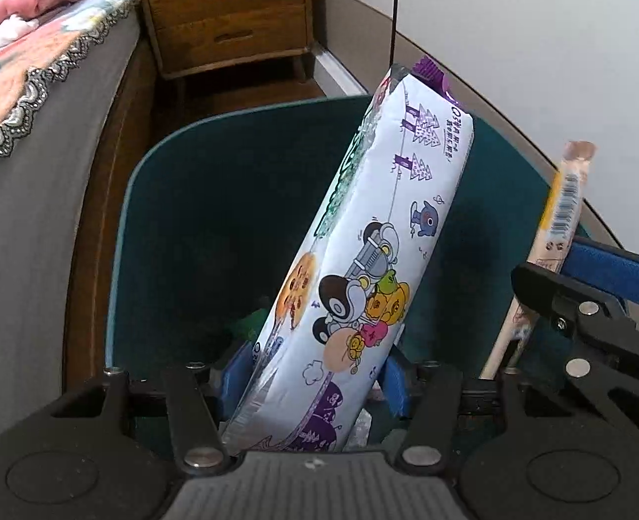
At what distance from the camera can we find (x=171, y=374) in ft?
0.297

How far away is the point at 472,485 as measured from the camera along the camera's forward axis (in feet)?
0.162

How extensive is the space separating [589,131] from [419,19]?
34.8cm

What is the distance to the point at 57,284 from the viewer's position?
0.297 m

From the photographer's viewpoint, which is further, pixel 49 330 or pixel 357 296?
pixel 49 330

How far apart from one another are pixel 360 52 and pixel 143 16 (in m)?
0.606

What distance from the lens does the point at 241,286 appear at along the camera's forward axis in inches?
11.52

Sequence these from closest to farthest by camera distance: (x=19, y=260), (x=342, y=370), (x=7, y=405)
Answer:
(x=342, y=370) < (x=7, y=405) < (x=19, y=260)

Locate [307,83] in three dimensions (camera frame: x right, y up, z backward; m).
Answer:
(-0.034, 0.552, -1.076)

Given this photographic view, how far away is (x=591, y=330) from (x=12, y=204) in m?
0.366

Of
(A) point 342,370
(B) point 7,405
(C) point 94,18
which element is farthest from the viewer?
(C) point 94,18

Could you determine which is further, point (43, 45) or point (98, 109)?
point (98, 109)

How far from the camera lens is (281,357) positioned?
10.3 cm

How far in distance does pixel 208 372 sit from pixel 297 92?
3.551 ft

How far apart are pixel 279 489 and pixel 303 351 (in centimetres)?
5.2

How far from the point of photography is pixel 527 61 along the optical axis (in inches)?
12.47

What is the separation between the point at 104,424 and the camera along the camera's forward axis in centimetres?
6.2

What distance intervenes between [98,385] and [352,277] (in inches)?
3.03

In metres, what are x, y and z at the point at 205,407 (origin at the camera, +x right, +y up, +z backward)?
(-0.025, -0.033, -0.075)

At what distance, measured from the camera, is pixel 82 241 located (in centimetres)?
37.7

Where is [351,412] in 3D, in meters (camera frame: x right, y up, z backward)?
(0.010, -0.048, -0.110)

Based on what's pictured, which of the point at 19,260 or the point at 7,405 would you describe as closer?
the point at 7,405

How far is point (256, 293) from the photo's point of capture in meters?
0.308
